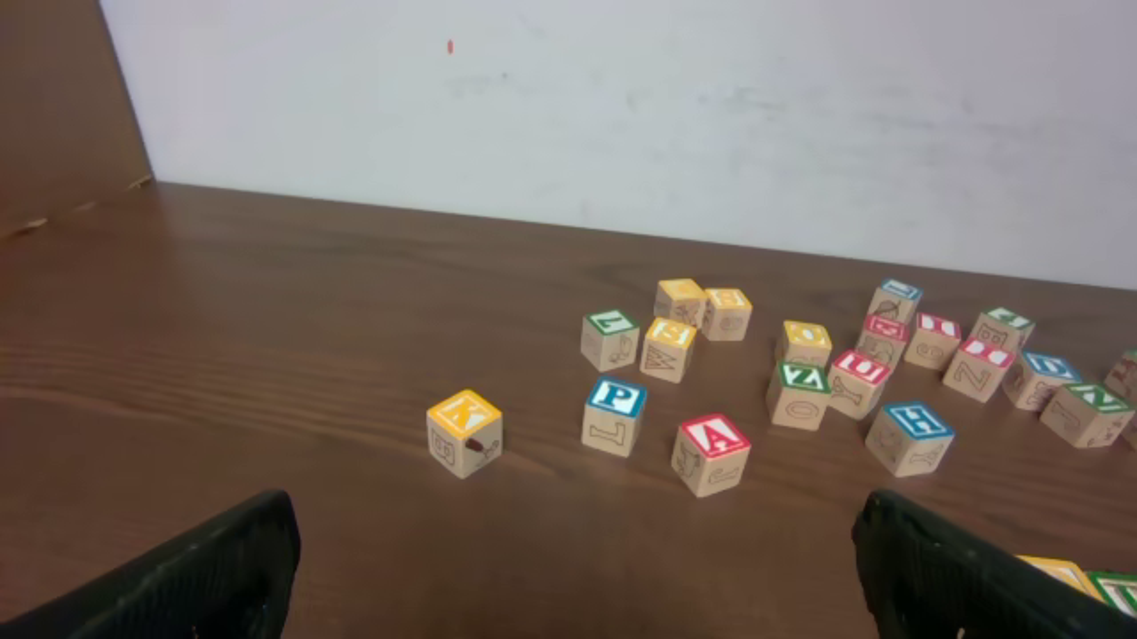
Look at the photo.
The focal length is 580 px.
**Question:** How should the cube at (910, 437) be displaced, using the camera's left/right, up/down and forward/back directions, so that it sits where the yellow block at (464, 414) is?
**Answer:** Left 0.248 metres; up 0.015 metres; back 0.010 metres

**Question:** Check this for me: is the cube at (910, 437) wider than 0.02 metres?
**Answer:** Yes

